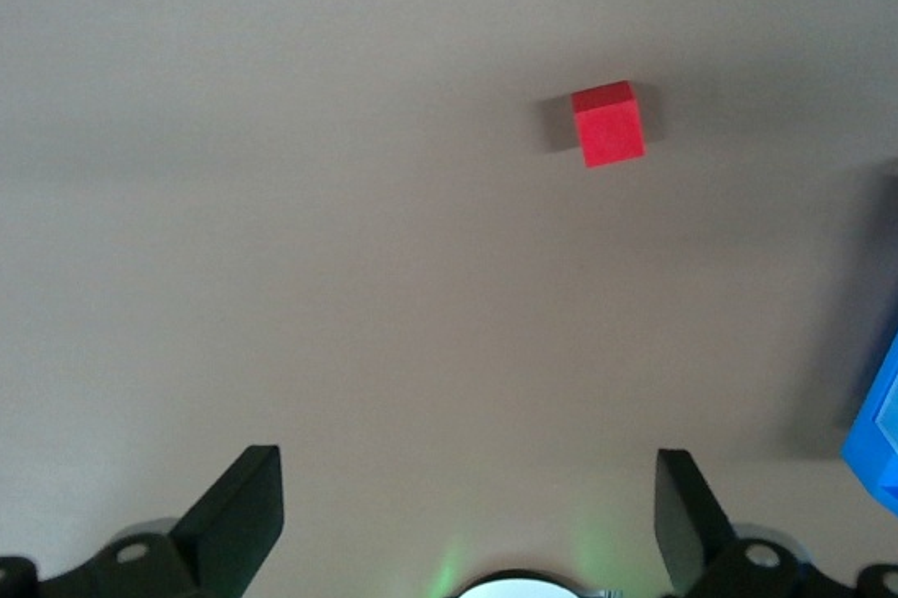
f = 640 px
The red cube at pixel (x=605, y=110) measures 3.4 cm across.
